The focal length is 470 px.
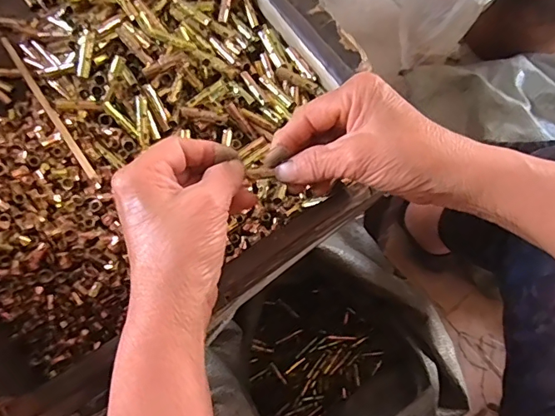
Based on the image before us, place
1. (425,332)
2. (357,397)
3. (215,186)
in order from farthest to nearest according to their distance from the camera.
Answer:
(357,397) → (425,332) → (215,186)

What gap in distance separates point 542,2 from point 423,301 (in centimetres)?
54.0

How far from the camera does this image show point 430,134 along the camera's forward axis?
11.18 inches

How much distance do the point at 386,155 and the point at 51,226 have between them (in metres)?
0.241

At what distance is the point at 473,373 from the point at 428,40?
57.1 cm

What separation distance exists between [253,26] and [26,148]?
0.729ft

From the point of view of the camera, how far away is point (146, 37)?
1.369 feet

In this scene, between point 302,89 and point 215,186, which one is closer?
point 215,186

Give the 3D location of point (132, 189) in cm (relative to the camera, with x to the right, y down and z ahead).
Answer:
(-8.1, -1.0, 27.6)

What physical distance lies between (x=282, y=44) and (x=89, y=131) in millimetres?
186

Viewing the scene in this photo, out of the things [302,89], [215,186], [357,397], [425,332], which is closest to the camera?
[215,186]

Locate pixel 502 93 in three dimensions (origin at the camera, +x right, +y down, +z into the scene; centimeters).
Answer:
(38.0, -19.0, 75.7)

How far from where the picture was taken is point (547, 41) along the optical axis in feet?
2.625

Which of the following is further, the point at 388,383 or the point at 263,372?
the point at 263,372

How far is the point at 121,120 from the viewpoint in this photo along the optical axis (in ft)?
1.326

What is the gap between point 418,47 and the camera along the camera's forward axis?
2.763 feet

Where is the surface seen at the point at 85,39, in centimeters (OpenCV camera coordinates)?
(-15.7, -13.9, 41.3)

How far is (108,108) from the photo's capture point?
1.317 ft

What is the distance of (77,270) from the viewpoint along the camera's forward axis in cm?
34.3

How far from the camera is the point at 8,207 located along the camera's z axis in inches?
14.15

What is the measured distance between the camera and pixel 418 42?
83.6 centimetres

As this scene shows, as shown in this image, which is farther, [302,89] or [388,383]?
[388,383]

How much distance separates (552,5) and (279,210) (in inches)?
25.11
